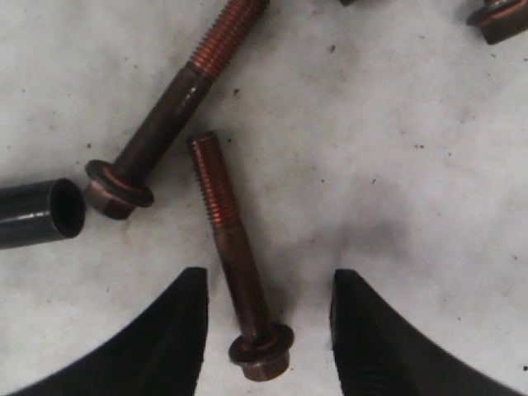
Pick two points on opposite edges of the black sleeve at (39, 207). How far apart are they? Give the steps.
True span ≈ 1.7 cm
Opposite edges: (35, 182), (45, 242)
Apparent span = √((45 - 35)² + (242 - 182)²) = 61 px
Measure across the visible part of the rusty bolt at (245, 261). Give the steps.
True span ≈ 6.0 cm
Opposite edges: (229, 176), (268, 379)
Apparent span = √((268 - 229)² + (379 - 176)²) = 207 px
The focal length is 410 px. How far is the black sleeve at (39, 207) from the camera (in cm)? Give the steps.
Distance = focal length · true span / apparent span = 410 · 1.7 / 61 = 11.4 cm
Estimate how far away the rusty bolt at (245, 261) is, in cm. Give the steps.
Distance = focal length · true span / apparent span = 410 · 6.0 / 207 = 11.9 cm
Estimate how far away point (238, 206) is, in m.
0.125
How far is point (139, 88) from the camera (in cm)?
12.0
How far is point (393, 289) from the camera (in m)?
0.128
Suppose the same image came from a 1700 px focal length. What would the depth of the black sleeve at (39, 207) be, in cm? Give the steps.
Distance = focal length · true span / apparent span = 1700 · 1.7 / 61 = 47.4 cm
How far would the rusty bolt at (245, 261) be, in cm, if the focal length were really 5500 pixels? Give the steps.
Distance = focal length · true span / apparent span = 5500 · 6.0 / 207 = 159.4 cm
